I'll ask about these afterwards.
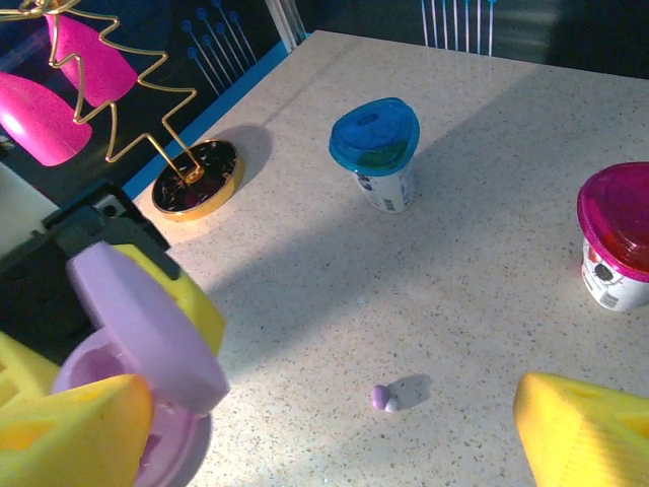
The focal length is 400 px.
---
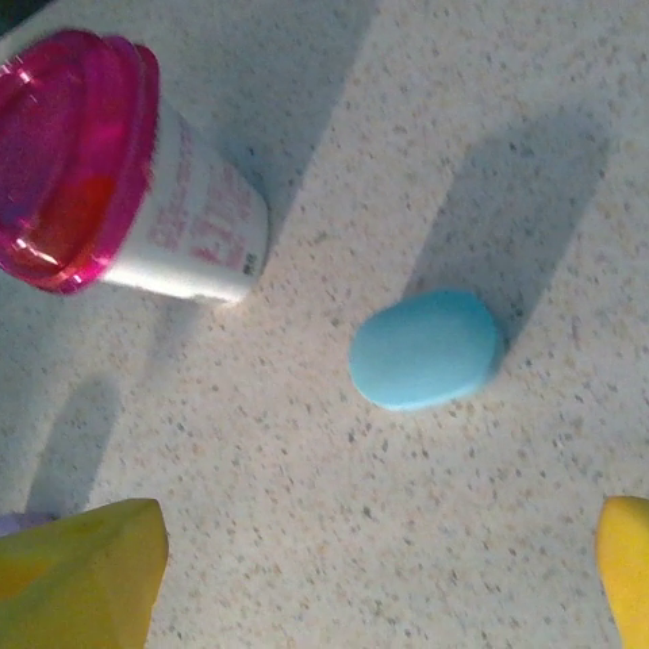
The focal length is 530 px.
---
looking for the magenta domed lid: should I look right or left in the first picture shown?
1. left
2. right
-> 2.
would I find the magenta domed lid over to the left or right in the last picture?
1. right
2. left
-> 2.
